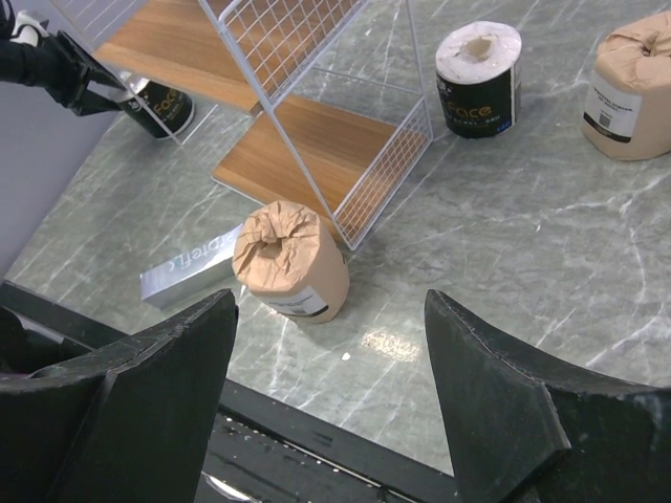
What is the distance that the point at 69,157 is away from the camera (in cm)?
83.2

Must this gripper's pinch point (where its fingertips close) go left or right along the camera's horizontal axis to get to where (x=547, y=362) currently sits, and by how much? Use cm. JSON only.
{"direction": "right", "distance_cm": 4.7}

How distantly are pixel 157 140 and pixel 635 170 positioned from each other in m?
0.76

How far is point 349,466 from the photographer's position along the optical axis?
422 millimetres

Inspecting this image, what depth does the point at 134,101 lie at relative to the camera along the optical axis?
0.71m

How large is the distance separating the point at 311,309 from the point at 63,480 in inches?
15.74

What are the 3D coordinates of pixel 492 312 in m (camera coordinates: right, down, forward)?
(0.160, 0.069, 0.444)

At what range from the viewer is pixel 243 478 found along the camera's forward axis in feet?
1.45

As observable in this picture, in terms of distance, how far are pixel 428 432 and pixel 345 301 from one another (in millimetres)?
173

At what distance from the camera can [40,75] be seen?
23.54 inches

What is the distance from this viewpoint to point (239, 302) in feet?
1.82

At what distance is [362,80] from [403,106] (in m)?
0.10

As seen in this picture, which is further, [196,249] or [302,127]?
[302,127]

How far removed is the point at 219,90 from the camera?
1.133ft

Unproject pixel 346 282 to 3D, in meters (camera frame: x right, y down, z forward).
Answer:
(0.003, 0.040, 0.497)

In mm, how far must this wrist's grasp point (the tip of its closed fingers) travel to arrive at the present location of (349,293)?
359

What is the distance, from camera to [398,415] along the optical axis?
16.78 inches

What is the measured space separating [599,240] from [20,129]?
0.95 metres

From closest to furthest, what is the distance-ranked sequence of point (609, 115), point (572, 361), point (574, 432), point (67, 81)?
1. point (574, 432)
2. point (572, 361)
3. point (609, 115)
4. point (67, 81)

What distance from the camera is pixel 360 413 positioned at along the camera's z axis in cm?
43.9

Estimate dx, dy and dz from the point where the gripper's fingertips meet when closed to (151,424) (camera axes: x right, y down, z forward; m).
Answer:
(-0.035, 0.018, -0.064)

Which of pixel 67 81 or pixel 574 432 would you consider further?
pixel 67 81

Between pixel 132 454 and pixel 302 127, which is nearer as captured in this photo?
pixel 132 454

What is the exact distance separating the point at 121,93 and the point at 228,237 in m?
0.37

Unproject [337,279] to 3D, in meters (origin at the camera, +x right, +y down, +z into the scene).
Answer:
(-0.008, 0.034, 0.466)

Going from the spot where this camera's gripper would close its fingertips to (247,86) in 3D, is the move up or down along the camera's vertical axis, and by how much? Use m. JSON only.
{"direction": "up", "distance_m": 0.151}

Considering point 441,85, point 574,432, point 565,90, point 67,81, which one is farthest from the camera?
point 67,81
